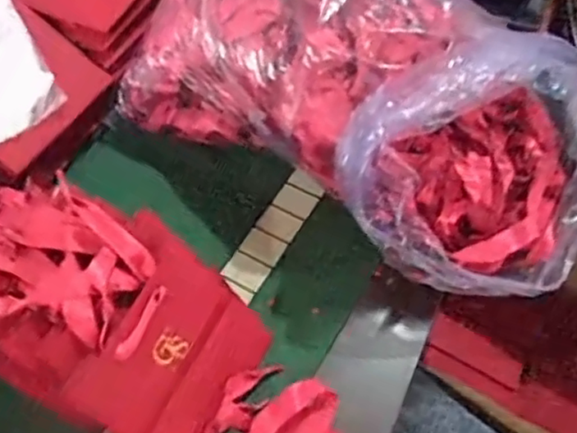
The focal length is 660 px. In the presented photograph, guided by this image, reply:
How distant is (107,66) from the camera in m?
0.650

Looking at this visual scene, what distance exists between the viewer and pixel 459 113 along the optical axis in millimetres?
550

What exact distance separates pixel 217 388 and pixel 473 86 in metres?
0.321

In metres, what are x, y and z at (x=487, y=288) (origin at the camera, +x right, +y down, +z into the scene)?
(0.171, 0.062, 0.568)

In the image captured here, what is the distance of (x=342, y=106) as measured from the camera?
54.5 cm

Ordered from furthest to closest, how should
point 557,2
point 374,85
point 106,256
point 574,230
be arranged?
point 557,2, point 574,230, point 374,85, point 106,256

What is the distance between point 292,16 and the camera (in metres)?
0.561

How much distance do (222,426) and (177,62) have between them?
0.332m

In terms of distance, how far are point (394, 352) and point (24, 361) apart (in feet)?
0.994

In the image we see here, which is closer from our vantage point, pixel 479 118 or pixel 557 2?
pixel 479 118

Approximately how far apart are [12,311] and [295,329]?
9.53 inches

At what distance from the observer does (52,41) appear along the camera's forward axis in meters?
0.637

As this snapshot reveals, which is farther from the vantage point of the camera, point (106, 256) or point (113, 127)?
point (113, 127)

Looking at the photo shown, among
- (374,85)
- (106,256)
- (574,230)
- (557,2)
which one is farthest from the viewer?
(557,2)

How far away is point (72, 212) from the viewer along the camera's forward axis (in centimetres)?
50.2

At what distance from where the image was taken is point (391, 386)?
55.5 centimetres

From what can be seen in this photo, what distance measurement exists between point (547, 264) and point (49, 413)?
0.452m

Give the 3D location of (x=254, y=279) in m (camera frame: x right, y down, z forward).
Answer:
(-0.032, 0.059, 0.611)

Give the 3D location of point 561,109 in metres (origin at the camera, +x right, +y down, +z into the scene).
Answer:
(0.241, -0.094, 0.587)

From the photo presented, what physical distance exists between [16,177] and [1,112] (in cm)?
6.3

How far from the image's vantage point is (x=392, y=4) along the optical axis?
21.05 inches

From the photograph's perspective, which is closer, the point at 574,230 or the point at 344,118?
the point at 344,118

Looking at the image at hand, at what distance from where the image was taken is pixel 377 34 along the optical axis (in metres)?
0.525
